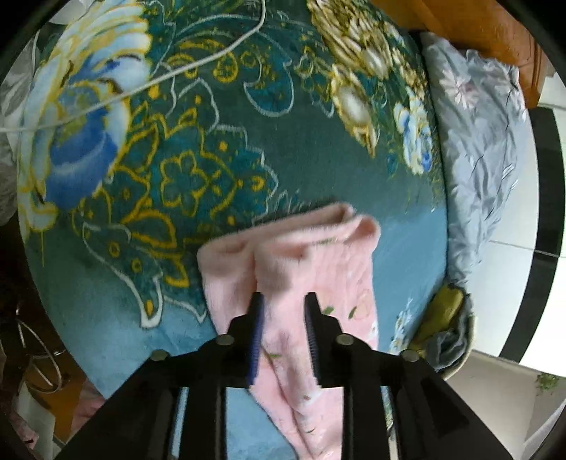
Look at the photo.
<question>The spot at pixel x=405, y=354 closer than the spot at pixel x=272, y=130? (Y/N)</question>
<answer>Y</answer>
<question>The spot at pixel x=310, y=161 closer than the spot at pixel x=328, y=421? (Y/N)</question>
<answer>Y</answer>
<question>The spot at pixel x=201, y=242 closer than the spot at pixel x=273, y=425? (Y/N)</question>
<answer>Y</answer>
